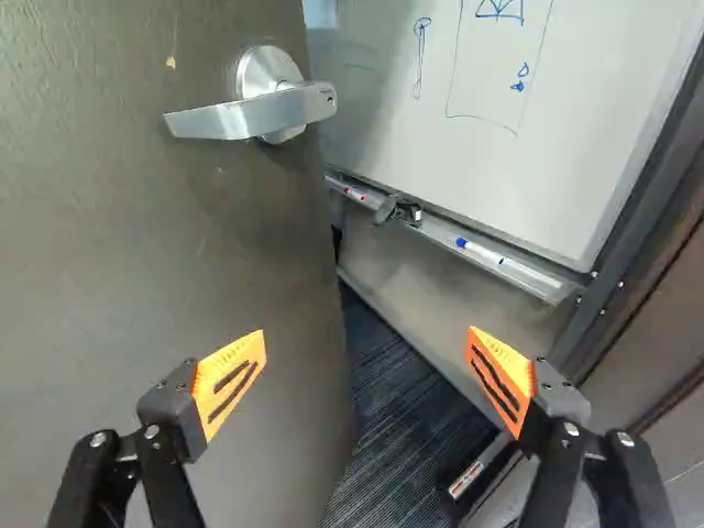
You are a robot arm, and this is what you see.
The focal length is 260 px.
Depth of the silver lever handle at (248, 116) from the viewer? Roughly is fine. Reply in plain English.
It's roughly 19 cm from the lens.
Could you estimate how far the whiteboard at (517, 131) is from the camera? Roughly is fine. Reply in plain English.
That's 49 cm.
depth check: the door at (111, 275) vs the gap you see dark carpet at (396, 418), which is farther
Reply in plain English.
The gap you see dark carpet, it's more distant.
